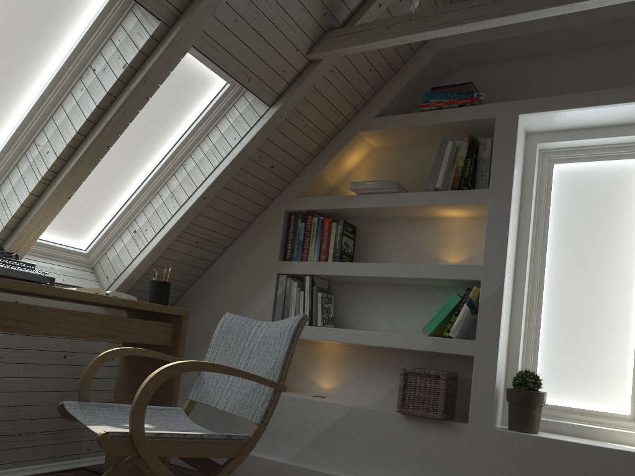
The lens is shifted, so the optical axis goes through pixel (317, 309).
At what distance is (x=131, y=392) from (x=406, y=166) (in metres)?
1.73

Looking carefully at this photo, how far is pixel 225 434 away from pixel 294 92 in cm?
152

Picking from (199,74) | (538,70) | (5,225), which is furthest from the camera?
(538,70)

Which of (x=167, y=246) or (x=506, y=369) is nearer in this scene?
(x=506, y=369)

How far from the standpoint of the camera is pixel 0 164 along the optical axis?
2.09m

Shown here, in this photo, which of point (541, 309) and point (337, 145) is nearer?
point (541, 309)

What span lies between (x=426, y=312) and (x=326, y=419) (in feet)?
2.29

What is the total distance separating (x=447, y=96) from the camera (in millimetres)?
2465

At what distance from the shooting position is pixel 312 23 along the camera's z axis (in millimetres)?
2122

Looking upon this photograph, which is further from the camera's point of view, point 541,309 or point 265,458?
point 265,458

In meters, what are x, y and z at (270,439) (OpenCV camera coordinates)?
(-0.23, 0.65, 2.71)

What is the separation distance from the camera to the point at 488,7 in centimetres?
187

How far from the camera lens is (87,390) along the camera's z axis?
5.59 ft

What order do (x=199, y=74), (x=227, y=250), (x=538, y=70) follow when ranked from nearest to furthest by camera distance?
(x=199, y=74)
(x=538, y=70)
(x=227, y=250)

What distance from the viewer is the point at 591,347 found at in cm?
240

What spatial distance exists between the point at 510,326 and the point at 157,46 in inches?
70.6

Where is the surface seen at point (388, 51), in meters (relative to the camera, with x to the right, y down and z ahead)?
(0.32, -1.17, 2.47)

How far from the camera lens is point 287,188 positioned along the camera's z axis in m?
2.85

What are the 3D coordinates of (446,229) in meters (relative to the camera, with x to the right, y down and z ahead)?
(0.62, -0.38, 2.61)

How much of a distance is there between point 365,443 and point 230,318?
946mm

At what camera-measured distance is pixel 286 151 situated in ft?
8.62

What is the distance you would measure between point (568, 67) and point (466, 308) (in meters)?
1.18

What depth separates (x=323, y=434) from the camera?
2.58 meters
